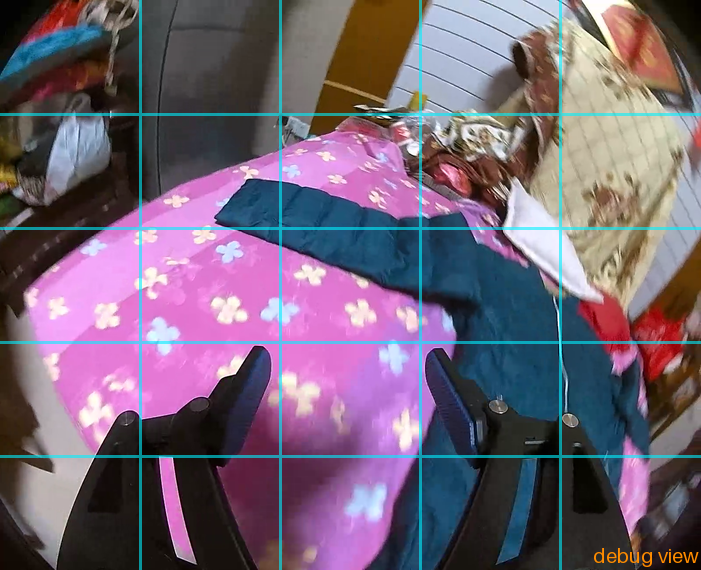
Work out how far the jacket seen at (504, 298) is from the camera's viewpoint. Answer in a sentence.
The scene depth at the jacket seen at (504, 298) is 0.386 meters.

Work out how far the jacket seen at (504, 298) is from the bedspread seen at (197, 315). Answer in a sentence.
The Euclidean distance from the jacket seen at (504, 298) to the bedspread seen at (197, 315) measures 0.436 meters.

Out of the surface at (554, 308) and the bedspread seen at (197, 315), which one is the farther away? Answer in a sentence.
Between the bedspread seen at (197, 315) and the surface at (554, 308), the one that lies farther from the camera is the surface at (554, 308).

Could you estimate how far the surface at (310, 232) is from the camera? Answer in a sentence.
The distance between the camera and the surface at (310, 232) comes out to 0.383 meters.

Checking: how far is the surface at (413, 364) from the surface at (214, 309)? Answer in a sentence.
distance from the surface at (413, 364) to the surface at (214, 309) is roughly 0.238 meters

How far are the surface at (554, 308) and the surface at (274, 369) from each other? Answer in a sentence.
The surface at (274, 369) lies at a distance from the surface at (554, 308) of about 0.562 meters.

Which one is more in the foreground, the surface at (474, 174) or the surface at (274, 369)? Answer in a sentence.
Of the surface at (274, 369) and the surface at (474, 174), the one nearer the lens is the surface at (274, 369).

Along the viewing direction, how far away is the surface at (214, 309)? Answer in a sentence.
The surface at (214, 309) appears at a camera distance of 0.272 meters.

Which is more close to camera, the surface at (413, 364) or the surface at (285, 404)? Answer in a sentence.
Of the two, the surface at (413, 364) and the surface at (285, 404), the one nearest the camera is the surface at (285, 404).

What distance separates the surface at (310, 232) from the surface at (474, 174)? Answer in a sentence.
The distance of the surface at (310, 232) from the surface at (474, 174) is about 0.691 meters.

